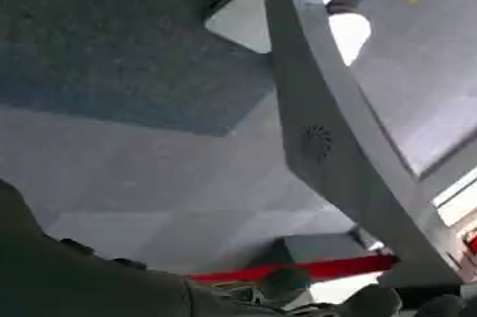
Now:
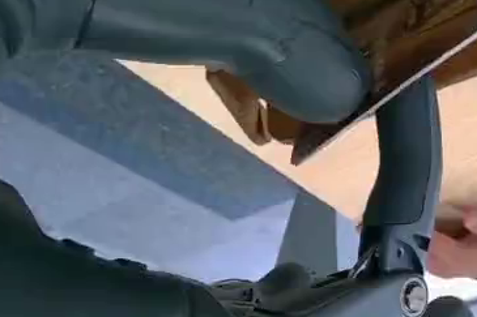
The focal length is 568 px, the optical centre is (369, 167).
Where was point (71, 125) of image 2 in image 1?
[26, 94]
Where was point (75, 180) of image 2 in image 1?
[57, 153]
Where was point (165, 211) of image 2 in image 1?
[157, 152]
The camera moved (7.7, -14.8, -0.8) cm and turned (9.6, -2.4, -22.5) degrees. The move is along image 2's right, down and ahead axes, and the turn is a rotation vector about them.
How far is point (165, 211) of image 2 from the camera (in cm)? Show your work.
In image 1: (157, 152)
Lens distortion: small
Corrected for the turn = (157, 152) rotated by (-9.6, 2.4, 22.5) degrees = (187, 170)
Disparity in y = 170 − 211 = -41 px
Pixels from centre = 170 − 167 = 3 px
Depth = (focal length × move down − pixels from centre × move ahead) / disparity = (568 × (-14.8) − 3 × (-0.8)) / (-41) = (-8406.4 − (-2.4)) / (-41) = -8404 / (-41) = 205.0 cm
